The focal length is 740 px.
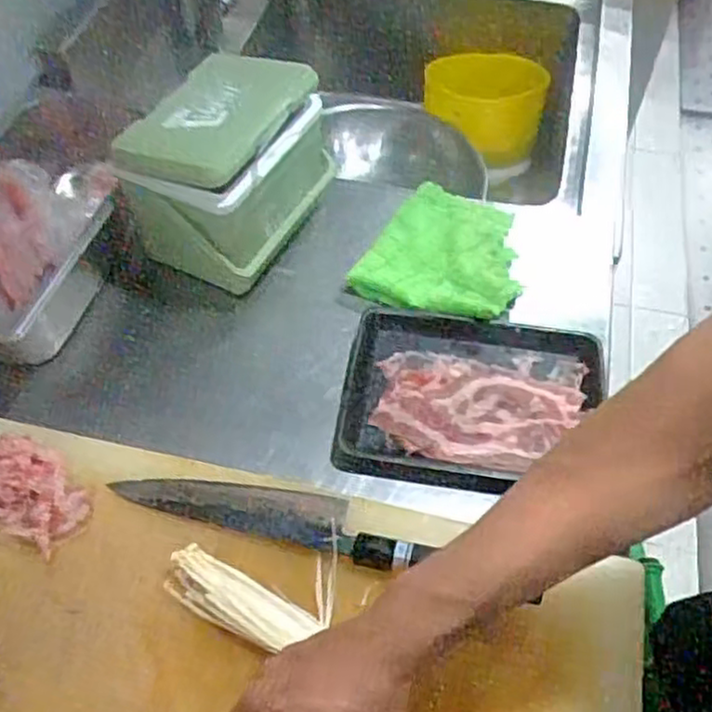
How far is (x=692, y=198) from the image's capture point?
6.197 feet

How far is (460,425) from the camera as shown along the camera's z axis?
2.086ft

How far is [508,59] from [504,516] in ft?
3.226

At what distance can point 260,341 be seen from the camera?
2.389ft

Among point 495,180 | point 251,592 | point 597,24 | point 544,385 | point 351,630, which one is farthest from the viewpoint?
point 495,180

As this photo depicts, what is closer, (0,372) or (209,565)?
(209,565)

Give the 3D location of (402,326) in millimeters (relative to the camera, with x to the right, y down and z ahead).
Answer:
(43, -27, 693)

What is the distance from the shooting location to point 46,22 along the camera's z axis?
848mm

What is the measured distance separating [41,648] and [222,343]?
30.9cm

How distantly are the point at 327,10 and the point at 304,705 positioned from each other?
1.306m

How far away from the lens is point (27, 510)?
0.581m

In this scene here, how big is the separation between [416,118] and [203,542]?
0.927 m

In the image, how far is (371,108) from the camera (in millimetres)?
1272

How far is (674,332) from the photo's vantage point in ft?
5.642

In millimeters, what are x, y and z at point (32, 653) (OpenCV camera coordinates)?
(-231, 213, 530)

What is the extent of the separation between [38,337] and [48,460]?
5.59 inches

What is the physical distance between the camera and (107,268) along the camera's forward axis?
2.344 feet

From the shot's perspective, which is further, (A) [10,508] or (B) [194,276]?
(B) [194,276]

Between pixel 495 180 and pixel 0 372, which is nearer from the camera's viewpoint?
pixel 0 372

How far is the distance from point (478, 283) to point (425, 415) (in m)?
0.155

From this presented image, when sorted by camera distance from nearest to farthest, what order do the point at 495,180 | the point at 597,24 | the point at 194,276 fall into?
the point at 194,276 < the point at 597,24 < the point at 495,180

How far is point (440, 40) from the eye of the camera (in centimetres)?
137.7

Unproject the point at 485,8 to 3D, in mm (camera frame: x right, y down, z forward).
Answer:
(218, -584, 1246)
